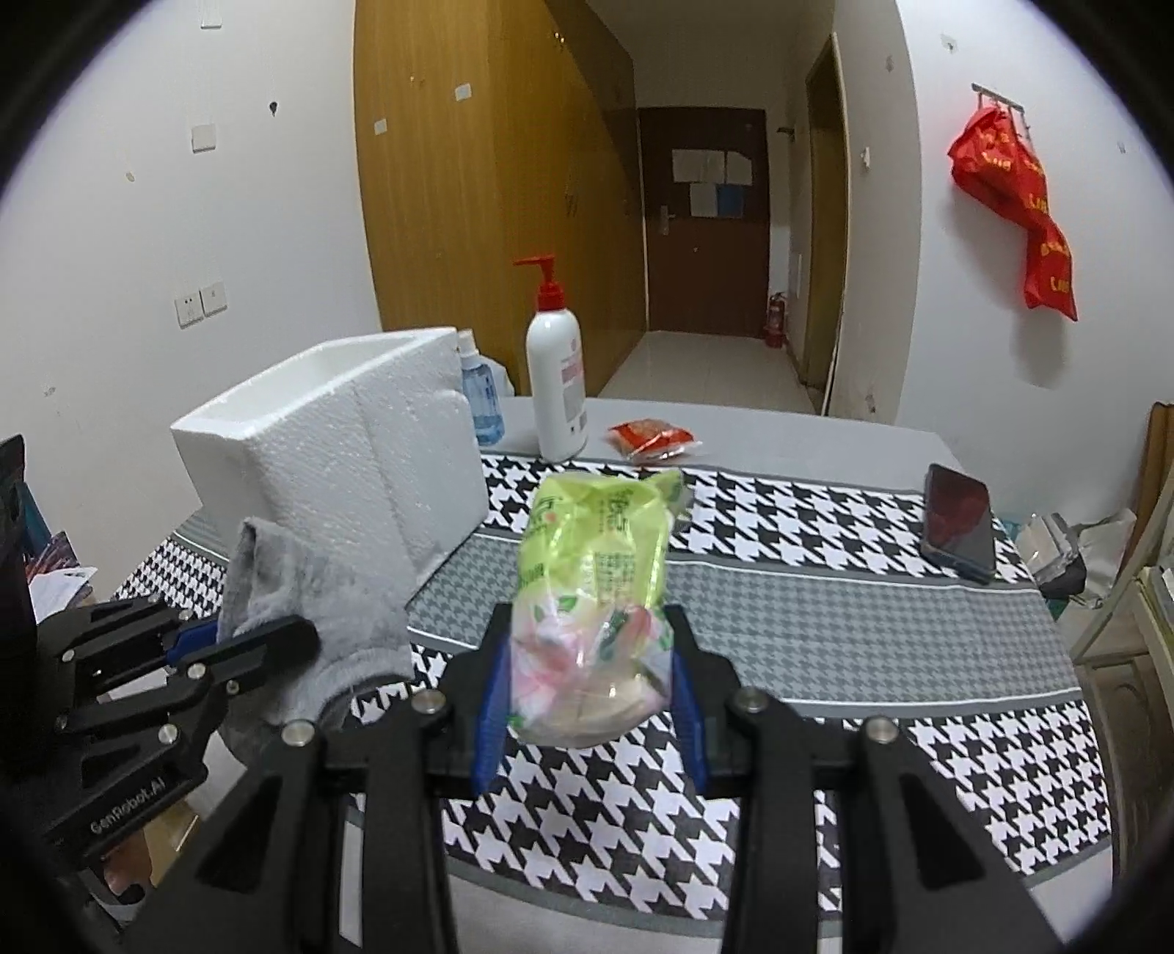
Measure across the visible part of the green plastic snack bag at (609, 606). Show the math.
Actual span ~ 3.5 cm
Endpoints: (514, 598), (662, 612)
Apparent span = sqrt((662 - 514)**2 + (612 - 598)**2) = 149 px
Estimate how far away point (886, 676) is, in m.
0.213
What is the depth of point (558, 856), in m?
0.157
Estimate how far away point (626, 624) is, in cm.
9.6
